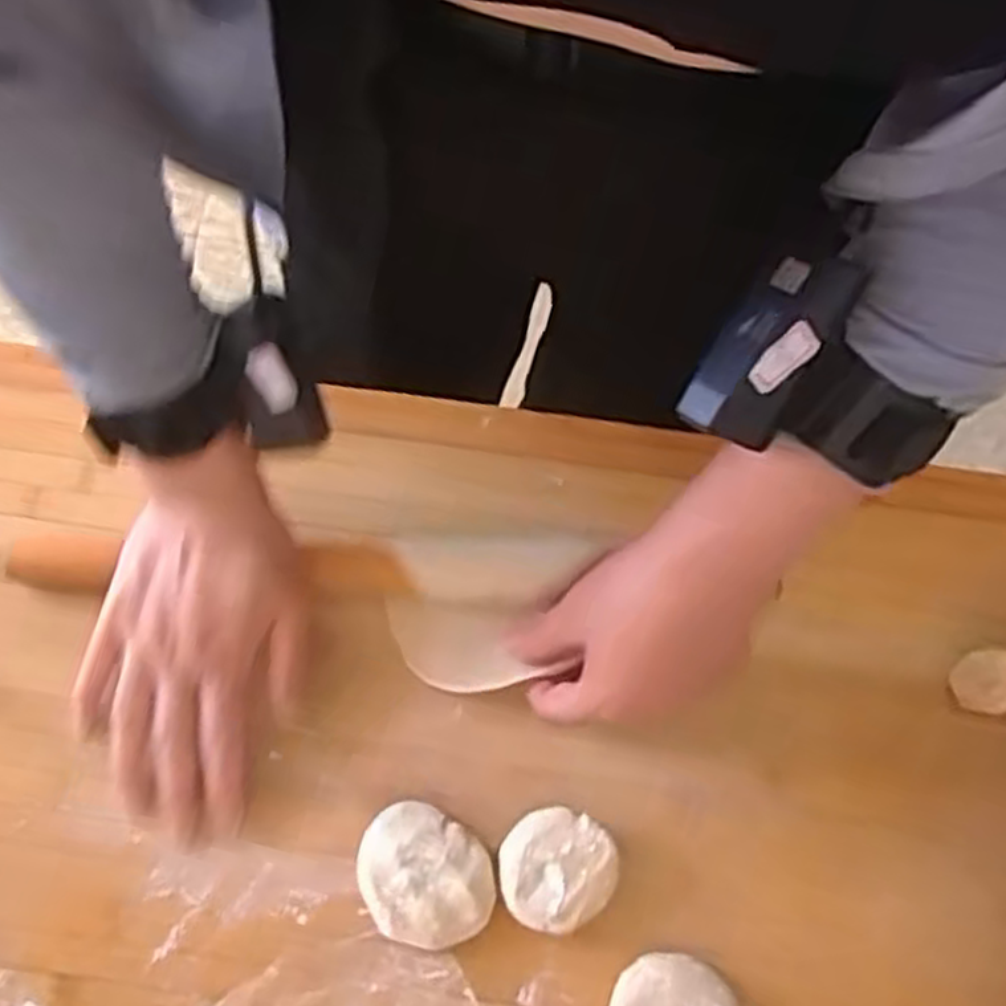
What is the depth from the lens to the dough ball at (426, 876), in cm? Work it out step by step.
Edge pixels: (426, 802), (426, 952)
Physical span across the line of sight ~ 7.3 cm
Apparent span = 952 - 802 = 150 px
Focal length ~ 1020 px
Distance from the camera = focal length * physical span / apparent span = 1020 * 7.3 / 150 = 49.6 cm
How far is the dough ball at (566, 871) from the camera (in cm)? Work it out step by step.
Edge pixels: (558, 806), (558, 936)
Physical span across the line of sight ~ 6.3 cm
Apparent span = 936 - 806 = 130 px
Distance from the camera = focal length * physical span / apparent span = 1020 * 6.3 / 130 = 49.4 cm
